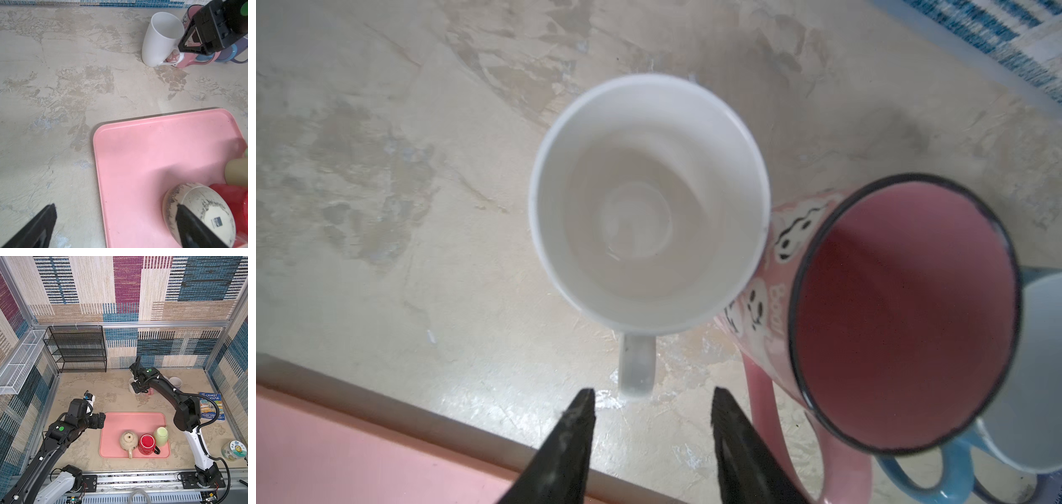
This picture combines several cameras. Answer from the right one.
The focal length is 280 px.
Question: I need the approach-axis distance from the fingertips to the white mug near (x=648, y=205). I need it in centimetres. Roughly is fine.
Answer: Estimated 12 centimetres.

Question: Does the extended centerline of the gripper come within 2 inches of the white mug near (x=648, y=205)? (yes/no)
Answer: yes

